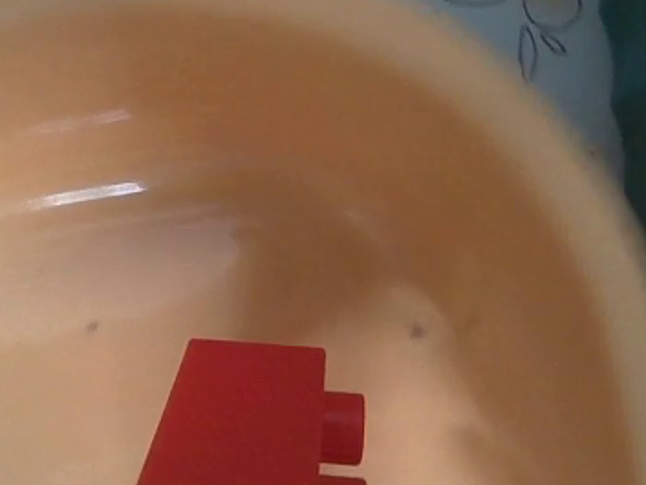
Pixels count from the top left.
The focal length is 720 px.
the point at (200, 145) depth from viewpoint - 5.0 in
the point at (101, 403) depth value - 5.1 in
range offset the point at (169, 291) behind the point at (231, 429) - 1.8 in
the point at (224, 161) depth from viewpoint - 5.0 in
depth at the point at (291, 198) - 5.1 in
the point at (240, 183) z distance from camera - 5.1 in
